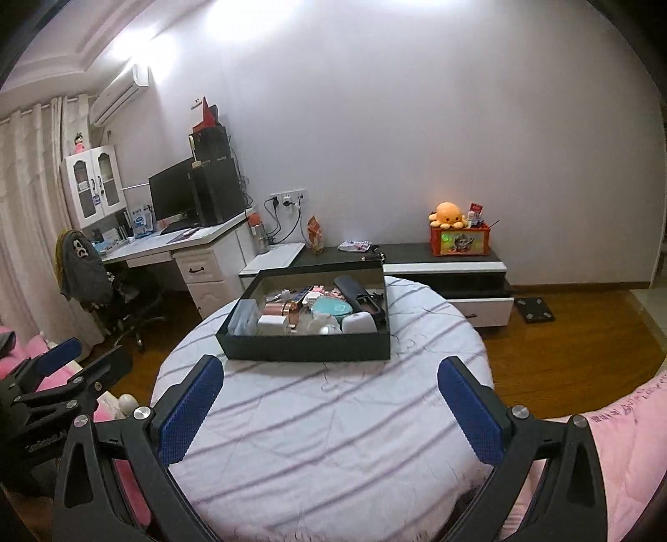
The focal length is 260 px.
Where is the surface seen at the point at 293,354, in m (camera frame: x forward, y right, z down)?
(0.378, -0.053, 0.103)

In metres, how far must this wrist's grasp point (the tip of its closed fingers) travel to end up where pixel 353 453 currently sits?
0.19

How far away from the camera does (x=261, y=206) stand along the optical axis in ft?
5.26

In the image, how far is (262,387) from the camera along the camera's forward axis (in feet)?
1.15

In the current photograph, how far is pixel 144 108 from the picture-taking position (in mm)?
1326

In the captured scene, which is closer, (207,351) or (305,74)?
(207,351)

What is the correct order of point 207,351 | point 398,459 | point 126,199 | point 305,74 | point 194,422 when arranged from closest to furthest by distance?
1. point 194,422
2. point 398,459
3. point 207,351
4. point 305,74
5. point 126,199

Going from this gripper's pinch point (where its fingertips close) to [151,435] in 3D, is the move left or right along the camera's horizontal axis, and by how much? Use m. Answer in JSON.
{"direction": "left", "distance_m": 0.057}

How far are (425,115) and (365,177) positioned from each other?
0.53 m

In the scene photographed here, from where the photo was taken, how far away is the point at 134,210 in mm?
1852

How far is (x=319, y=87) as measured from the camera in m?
1.16

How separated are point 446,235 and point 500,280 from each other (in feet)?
1.24

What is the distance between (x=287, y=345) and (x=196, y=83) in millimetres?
1940

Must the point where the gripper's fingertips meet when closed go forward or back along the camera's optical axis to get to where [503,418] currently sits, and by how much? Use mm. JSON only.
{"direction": "back", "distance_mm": 67}

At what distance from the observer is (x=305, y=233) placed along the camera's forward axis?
164.9 centimetres

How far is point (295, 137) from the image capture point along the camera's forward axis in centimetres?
134.4

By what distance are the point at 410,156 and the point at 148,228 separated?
7.066 ft

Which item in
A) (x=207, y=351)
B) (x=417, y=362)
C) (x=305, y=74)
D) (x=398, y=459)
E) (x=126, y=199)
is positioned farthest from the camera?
(x=126, y=199)

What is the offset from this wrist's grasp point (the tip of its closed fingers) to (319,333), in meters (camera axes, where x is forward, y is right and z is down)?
(0.262, -0.015, 0.036)

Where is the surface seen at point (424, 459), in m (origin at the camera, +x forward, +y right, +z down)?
(0.219, 0.104, 0.188)

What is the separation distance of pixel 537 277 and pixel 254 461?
6.523 feet

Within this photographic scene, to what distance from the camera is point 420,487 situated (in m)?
0.19

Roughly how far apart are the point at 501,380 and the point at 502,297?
43.2 centimetres

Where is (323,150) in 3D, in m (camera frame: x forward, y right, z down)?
(1.358, -0.029, -0.795)

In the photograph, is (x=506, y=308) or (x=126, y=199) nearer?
(x=506, y=308)

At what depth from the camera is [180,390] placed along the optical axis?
0.08 meters

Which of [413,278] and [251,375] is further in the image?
[413,278]
